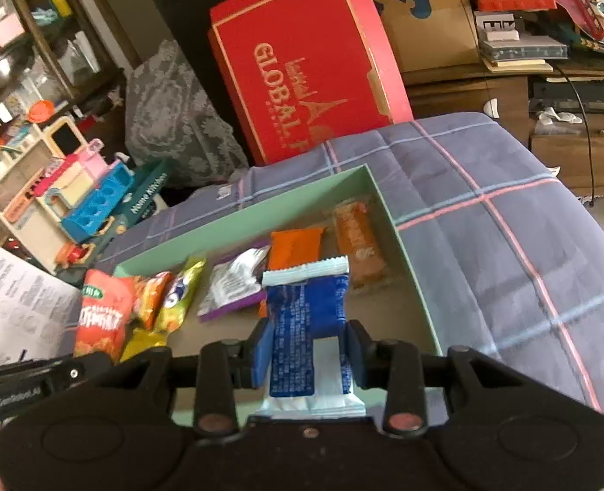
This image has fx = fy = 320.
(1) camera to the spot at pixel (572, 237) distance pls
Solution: 24.8 centimetres
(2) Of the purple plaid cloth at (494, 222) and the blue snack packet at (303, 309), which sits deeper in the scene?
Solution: the purple plaid cloth
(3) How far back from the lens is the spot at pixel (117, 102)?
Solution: 113.6 centimetres
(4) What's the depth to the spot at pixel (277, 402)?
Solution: 12.3 centimetres
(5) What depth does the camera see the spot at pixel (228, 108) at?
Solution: 87.0 centimetres
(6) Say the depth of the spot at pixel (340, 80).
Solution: 55.9 centimetres
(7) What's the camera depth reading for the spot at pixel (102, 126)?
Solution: 107.3 centimetres
